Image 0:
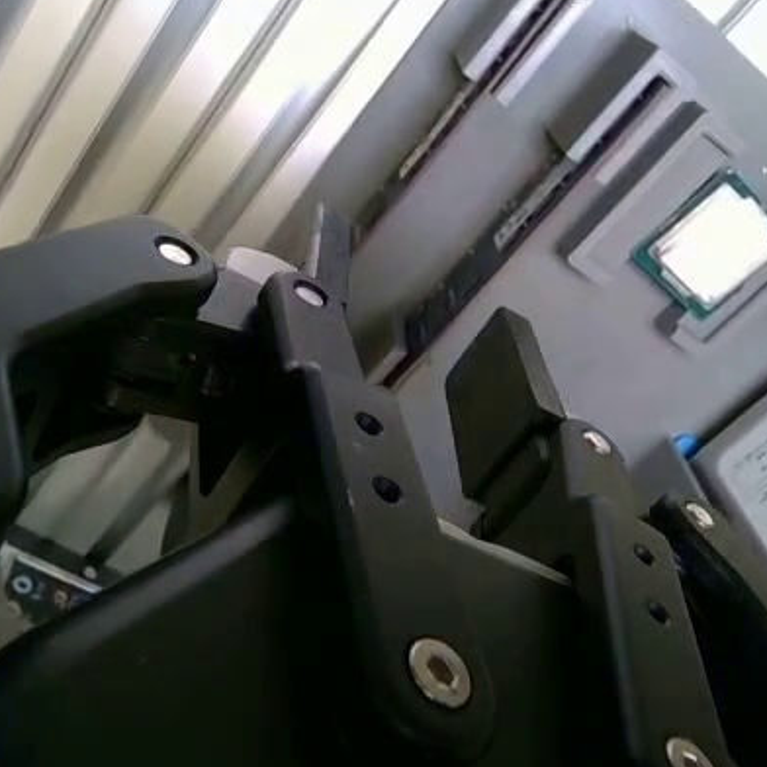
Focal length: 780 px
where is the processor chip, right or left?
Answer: Right.
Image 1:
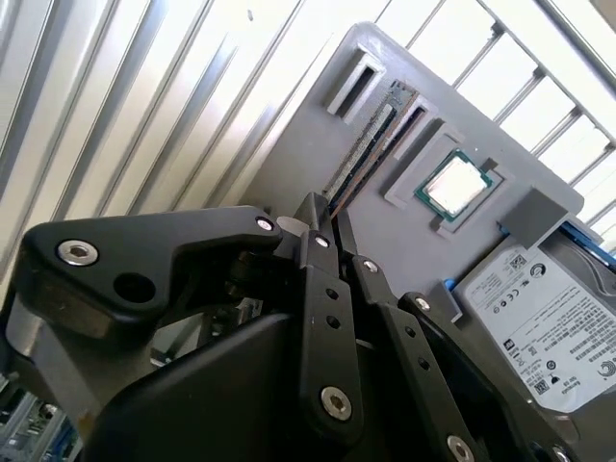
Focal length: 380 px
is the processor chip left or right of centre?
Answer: Right.
